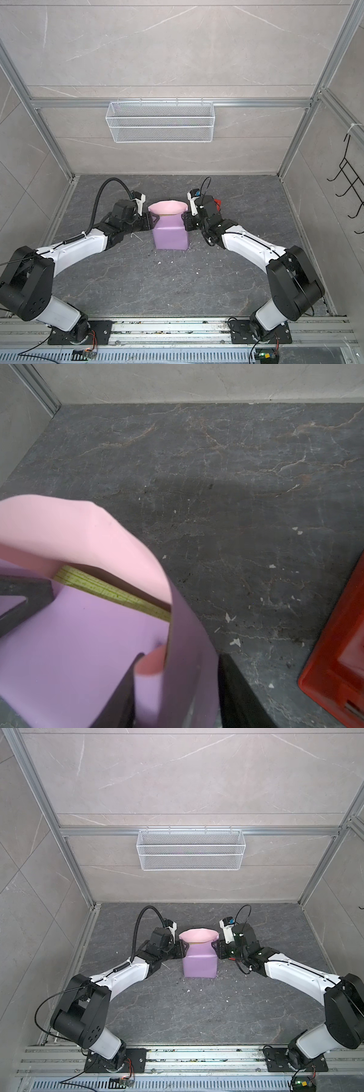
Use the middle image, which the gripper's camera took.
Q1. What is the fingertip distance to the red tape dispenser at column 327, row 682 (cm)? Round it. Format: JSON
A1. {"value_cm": 13}

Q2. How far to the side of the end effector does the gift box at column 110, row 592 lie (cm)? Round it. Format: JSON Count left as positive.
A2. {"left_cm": 5}

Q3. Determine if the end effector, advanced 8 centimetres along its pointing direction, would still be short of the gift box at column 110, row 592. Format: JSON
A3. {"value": false}

